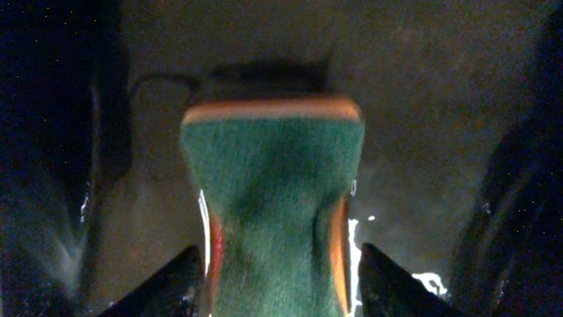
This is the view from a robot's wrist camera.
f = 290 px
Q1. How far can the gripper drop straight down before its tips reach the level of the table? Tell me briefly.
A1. The fingertips are 3.0 centimeters off the table.

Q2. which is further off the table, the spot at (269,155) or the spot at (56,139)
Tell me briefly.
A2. The one that's higher is the spot at (269,155).

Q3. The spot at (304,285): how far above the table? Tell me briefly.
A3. Relative to the table, the height of the spot at (304,285) is 4.1 centimeters.

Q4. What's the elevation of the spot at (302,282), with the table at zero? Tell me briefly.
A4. Measured up from the table, the spot at (302,282) is at 4.1 centimeters.

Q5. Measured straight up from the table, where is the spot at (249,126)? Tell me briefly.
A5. Measured up from the table, the spot at (249,126) is at 3.4 centimeters.

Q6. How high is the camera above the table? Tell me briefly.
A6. The camera is 11.4 centimeters above the table.

